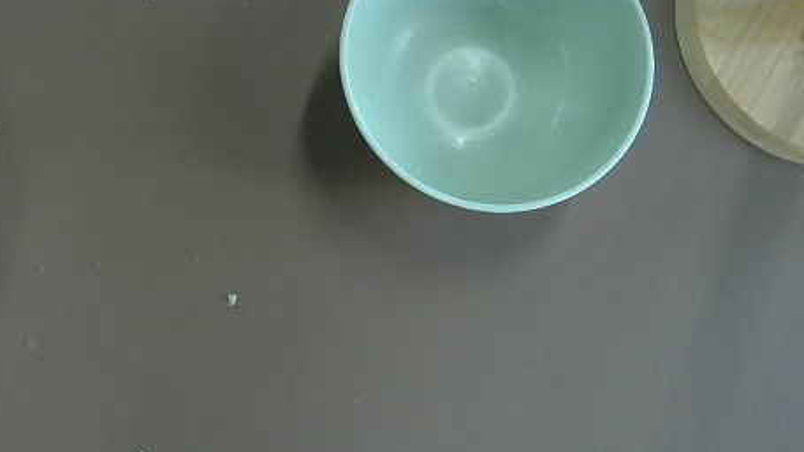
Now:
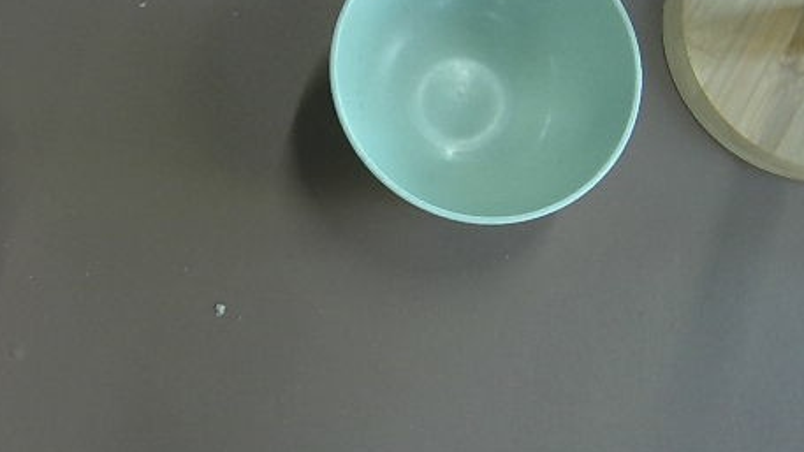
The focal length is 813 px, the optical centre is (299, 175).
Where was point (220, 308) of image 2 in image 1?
[232, 298]
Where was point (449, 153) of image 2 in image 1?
[460, 142]
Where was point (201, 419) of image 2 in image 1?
[213, 409]
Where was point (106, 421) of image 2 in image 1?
[119, 410]
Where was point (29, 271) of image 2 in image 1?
[41, 262]
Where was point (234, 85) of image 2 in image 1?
[245, 75]
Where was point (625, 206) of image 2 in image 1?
[638, 194]
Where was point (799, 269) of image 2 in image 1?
out of view
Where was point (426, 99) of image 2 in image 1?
[437, 88]
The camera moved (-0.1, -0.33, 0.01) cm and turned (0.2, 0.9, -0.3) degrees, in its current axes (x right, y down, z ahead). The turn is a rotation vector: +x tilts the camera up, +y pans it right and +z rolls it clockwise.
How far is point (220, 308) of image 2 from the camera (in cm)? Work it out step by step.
Match in image 1: (232, 298)
Lens distortion: small
Without the rotation = (232, 298) rotated by (-0.2, -0.9, 0.3) degrees = (218, 301)
Shift in y = 301 - 308 = -7 px, too small to triangulate
Estimated depth: about 38.9 cm
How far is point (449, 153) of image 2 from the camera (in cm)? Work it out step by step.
Match in image 1: (460, 142)
Lens distortion: small
Without the rotation = (460, 142) rotated by (-0.2, -0.9, 0.3) degrees = (447, 146)
Shift in y = 146 - 153 = -7 px, too small to triangulate
Estimated depth: about 39.0 cm
